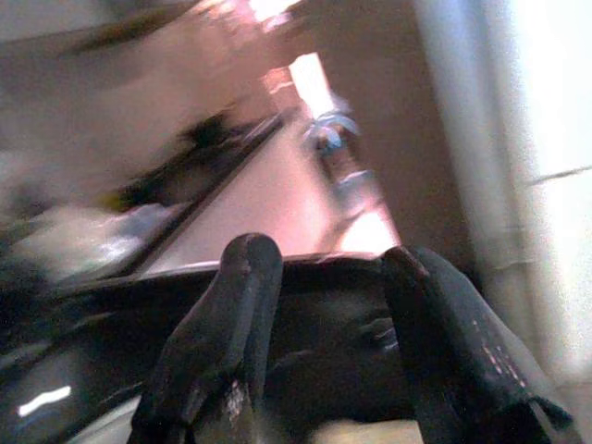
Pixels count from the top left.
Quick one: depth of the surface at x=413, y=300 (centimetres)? 7.9 centimetres
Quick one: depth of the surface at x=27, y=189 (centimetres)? 93.9 centimetres
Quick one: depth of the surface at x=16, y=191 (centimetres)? 92.5 centimetres
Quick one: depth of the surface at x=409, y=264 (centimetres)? 8.4 centimetres
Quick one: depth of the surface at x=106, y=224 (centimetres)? 86.0 centimetres
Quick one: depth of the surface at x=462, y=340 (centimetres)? 6.3 centimetres
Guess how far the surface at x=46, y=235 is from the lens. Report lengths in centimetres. 89.9 centimetres
